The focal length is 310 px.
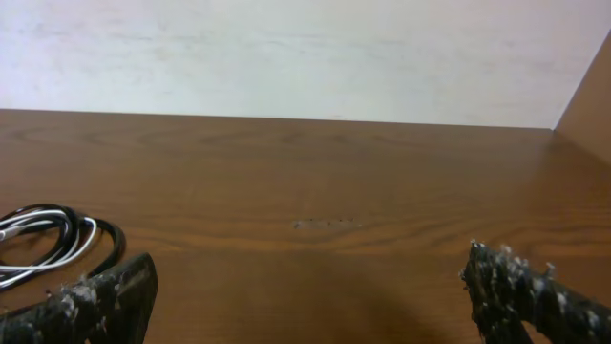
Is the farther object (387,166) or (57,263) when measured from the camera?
(387,166)

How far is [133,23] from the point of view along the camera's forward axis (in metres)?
0.52

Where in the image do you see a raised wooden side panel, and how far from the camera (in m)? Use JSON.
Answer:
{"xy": [591, 96], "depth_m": 0.572}

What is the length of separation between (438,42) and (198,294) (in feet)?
1.81

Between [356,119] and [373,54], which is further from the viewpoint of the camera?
[356,119]

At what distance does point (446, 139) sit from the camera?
0.57 meters

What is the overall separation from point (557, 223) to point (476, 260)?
40.1cm

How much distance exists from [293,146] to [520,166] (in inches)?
14.68

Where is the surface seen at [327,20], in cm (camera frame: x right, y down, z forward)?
(4.3, -25.6, 52.6)

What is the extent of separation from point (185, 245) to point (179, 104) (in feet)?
1.17

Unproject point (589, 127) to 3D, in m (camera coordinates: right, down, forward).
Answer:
(0.532, -0.080, 0.569)

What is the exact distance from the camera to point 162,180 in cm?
41.9

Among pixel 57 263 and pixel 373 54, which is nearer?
pixel 57 263

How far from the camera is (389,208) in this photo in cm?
39.0

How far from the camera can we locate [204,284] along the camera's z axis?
28.4 cm

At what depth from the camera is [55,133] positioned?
513 millimetres

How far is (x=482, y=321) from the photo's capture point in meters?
0.09

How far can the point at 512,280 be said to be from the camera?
2.90 inches
